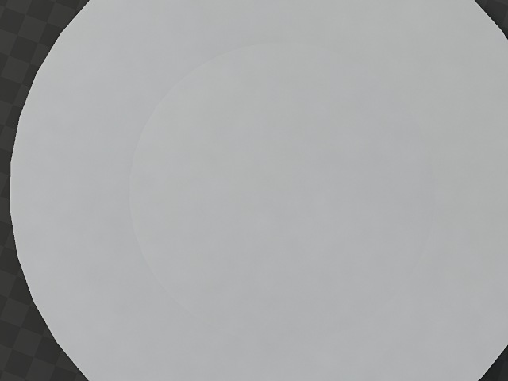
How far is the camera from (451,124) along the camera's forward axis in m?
0.70

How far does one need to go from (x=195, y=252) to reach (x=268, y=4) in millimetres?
105

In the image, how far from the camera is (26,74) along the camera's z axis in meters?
0.71

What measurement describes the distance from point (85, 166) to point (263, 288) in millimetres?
86

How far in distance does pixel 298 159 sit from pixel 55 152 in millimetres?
97

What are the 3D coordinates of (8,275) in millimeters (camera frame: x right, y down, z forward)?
(-98, 34, 698)

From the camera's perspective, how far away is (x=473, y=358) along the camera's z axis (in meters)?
0.68

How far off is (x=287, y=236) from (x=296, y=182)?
0.072 ft

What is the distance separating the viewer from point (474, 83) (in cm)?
69.9

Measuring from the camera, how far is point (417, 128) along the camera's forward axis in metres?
0.71

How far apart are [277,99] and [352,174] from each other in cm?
4.3

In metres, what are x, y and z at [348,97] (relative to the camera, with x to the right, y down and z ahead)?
(0.038, -0.038, 0.708)

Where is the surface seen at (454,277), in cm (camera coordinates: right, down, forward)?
(7.9, 3.4, 68.9)

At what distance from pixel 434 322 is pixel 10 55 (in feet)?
0.67

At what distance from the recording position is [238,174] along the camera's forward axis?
27.64 inches

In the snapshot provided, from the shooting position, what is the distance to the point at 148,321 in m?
0.69

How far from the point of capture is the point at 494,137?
69.6 cm

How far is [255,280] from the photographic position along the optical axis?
695 millimetres
